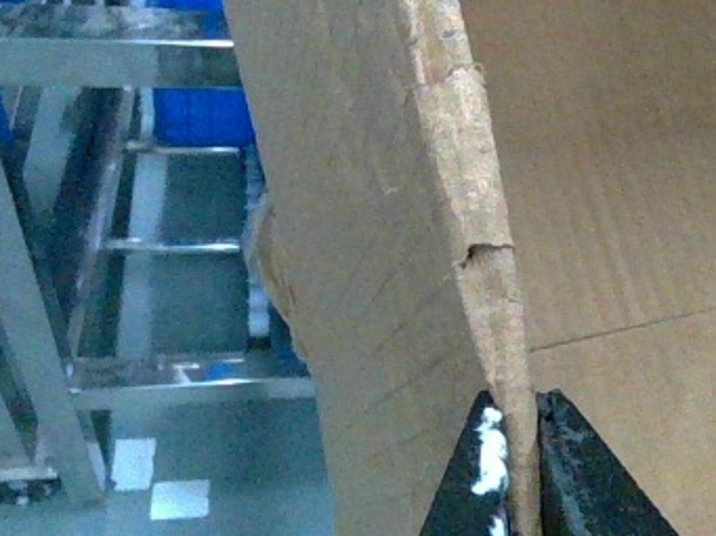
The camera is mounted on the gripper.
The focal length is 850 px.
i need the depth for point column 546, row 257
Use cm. Point column 546, row 257 appears at a camera distance of 30.0 centimeters.
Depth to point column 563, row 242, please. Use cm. From where the picture was taken, point column 563, row 242 is about 30.2 centimeters away.
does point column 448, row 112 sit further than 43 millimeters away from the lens Yes.
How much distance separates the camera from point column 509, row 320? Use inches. Along the camera's viewing axis, point column 509, row 320 is 3.7 inches out.
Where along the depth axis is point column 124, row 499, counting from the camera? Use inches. The camera sees point column 124, row 499 at a depth of 40.2 inches.
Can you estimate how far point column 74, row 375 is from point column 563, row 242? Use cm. The actual distance between point column 563, row 242 and point column 74, row 375 is close to 61.0 centimeters.
